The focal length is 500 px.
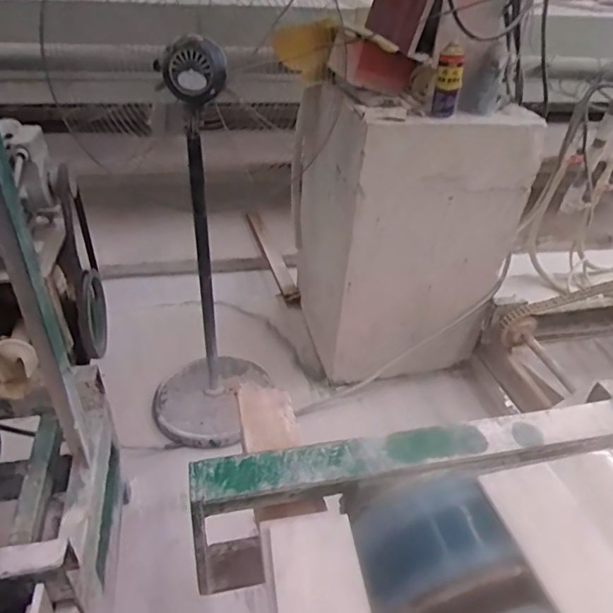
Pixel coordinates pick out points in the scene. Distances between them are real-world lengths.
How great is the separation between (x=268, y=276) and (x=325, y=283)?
0.449m

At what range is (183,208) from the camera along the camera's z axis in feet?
8.714

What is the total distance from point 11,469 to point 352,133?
1.239 meters

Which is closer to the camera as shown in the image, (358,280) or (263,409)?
(263,409)

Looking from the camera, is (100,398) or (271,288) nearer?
(100,398)

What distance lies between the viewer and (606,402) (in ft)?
2.614

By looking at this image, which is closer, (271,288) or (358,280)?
(358,280)

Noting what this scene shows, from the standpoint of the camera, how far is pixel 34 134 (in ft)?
3.076

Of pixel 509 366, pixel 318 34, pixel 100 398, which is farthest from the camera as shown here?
pixel 509 366

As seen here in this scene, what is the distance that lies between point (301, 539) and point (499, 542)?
0.765 feet

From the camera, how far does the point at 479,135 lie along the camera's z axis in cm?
132.2

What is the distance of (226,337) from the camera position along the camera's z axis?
2.018m

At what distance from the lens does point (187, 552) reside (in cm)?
122.6

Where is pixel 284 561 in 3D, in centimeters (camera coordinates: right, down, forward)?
(-2.7, 30.4, 59.5)

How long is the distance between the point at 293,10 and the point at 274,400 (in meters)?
1.294

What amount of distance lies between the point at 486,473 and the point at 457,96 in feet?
3.284

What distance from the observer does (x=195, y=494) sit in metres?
0.628

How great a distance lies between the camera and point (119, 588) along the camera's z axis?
3.854 ft

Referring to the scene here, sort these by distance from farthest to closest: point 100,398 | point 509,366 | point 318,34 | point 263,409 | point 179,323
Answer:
point 179,323
point 509,366
point 318,34
point 100,398
point 263,409

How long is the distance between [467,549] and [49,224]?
109.1 cm

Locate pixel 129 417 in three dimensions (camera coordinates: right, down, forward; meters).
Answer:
(-0.575, 0.360, 1.618)

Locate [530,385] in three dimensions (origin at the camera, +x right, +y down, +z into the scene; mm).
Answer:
(760, 268, 1692)

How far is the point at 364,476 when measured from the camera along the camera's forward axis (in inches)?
26.24
